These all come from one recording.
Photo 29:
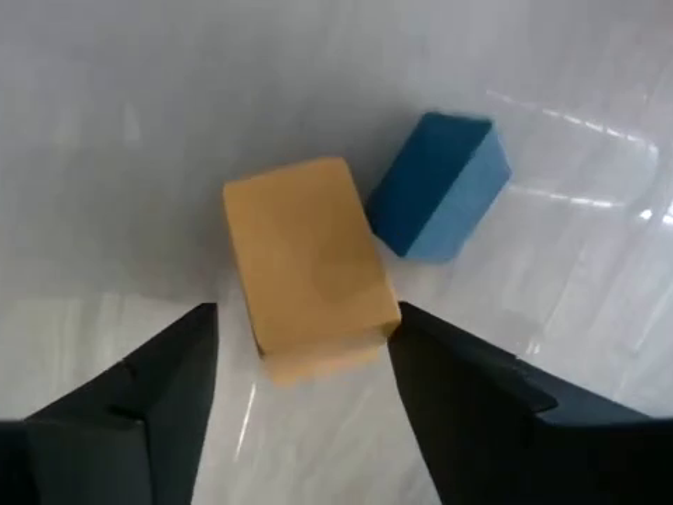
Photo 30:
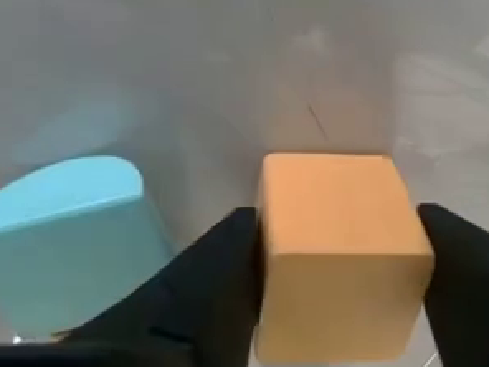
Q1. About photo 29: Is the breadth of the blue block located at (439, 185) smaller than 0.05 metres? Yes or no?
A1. Yes.

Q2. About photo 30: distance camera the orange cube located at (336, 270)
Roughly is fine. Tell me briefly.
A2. 0.09 metres from the camera.

